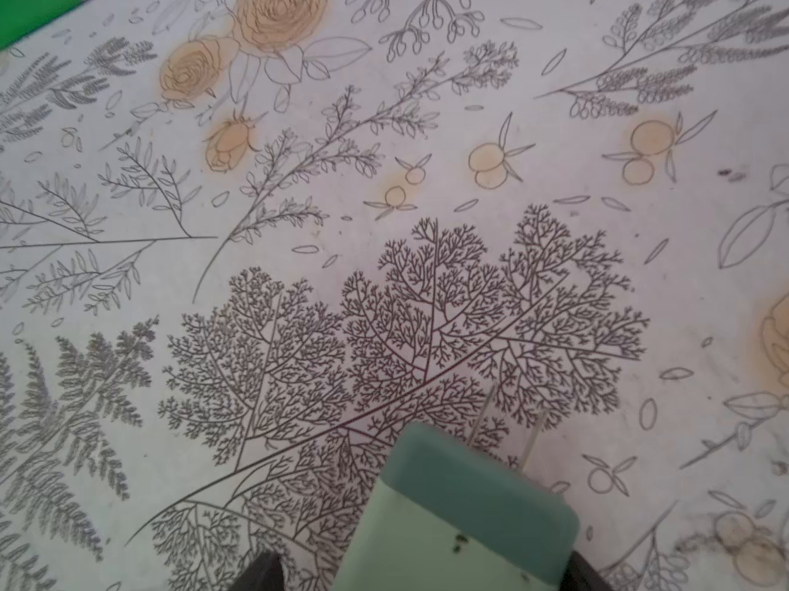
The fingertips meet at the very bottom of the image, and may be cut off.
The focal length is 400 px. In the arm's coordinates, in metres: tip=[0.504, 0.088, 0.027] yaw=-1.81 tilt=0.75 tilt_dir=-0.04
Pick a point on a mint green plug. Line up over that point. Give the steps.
Mint green plug: pixel (447, 558)
Going straight down, the gripper lands at: (421, 580)
Gap right in the picture: about 0.008 m
Gap up in the picture: about 0.006 m
Picture right, in the arm's axes = (cos(yaw), sin(yaw)) = (cos(-1.81), sin(-1.81)) = (-0.237, -0.972)
Picture up, in the arm's axes = (-sin(yaw), cos(yaw)) = (0.972, -0.237)
Move = gap right * picture right + gap up * picture up = 0.008 * (-0.237, -0.972) + 0.006 * (0.972, -0.237) = (0.004, -0.009) m
Target = tip + move = (0.504, 0.088) + (0.004, -0.009) = (0.508, 0.079) m
Distance to move = sqrt(0.004^2 + (-0.009)^2) = 0.010 m
Lined up to begin with (within 0.02 m)? 0.010 < 0.02, so yes
